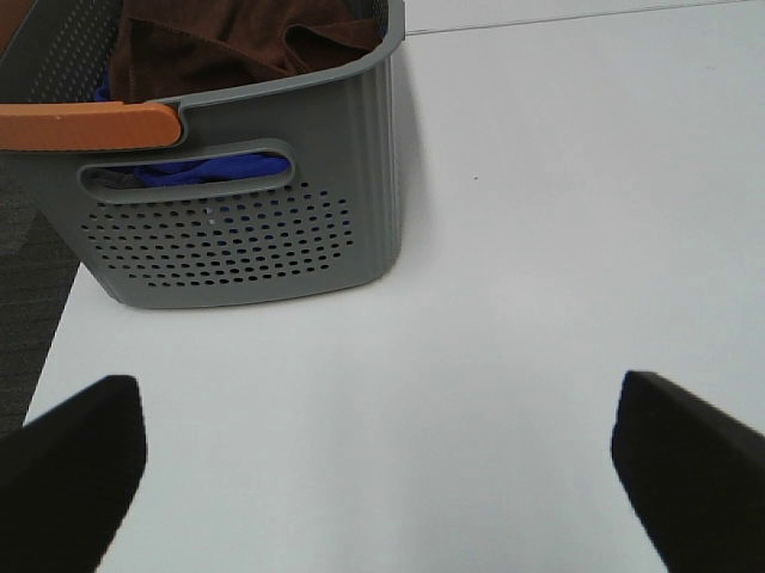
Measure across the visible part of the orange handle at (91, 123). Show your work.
Actual span ≈ 2.4 cm
Opposite edges: (91, 103), (91, 151)
Apparent span = 151 - 103 = 48 px
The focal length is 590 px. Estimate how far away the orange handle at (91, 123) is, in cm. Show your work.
Distance from the camera = focal length · actual span / apparent span = 590 · 2.4 / 48 = 29.5 cm
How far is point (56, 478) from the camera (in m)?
0.090
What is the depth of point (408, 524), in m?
0.338
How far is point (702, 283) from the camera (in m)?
0.425
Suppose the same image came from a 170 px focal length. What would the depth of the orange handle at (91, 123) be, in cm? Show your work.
Distance from the camera = focal length · actual span / apparent span = 170 · 2.4 / 48 = 8.5 cm
